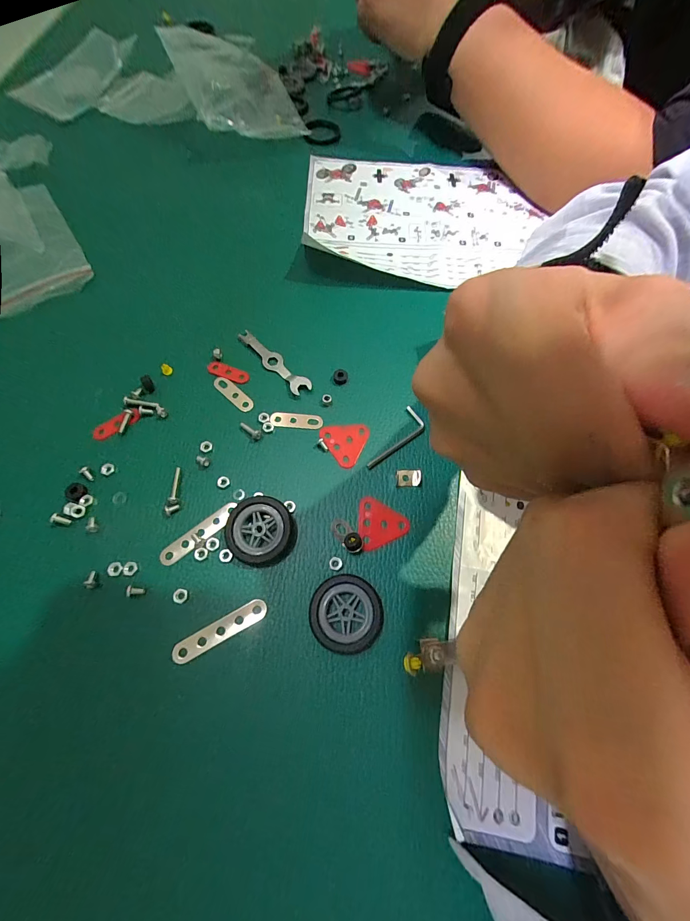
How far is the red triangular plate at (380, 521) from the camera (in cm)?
20.5
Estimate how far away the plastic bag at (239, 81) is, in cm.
34.6
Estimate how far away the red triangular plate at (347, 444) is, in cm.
22.5
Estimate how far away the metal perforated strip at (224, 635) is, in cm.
18.0
